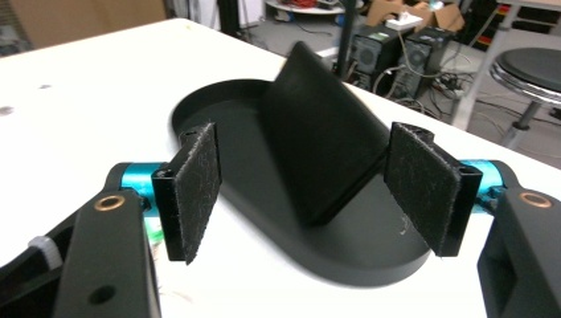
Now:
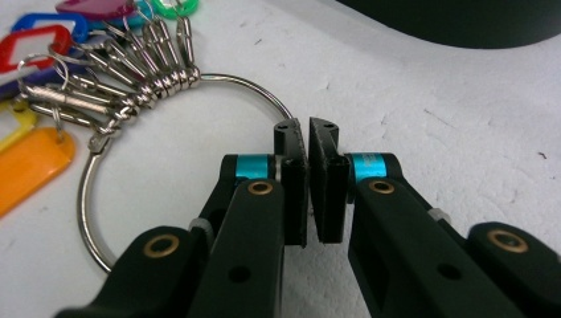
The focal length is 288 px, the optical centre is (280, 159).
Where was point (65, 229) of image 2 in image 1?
out of view
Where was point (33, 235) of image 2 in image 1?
out of view
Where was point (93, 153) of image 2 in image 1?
out of view
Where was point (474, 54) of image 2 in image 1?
[340, 292]
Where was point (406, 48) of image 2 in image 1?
[297, 281]
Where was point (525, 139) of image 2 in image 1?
out of view
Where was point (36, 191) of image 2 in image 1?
out of view
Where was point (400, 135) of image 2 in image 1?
out of view
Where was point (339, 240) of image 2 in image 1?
on the gripper
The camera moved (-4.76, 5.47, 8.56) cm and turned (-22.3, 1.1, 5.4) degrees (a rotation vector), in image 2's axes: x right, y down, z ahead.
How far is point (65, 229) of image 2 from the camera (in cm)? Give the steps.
In image 1: out of view, so can't triangulate
Depth by eye: about 10.2 cm
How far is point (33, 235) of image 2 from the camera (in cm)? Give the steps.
In image 1: out of view, so can't triangulate
Depth by eye: about 10.1 cm
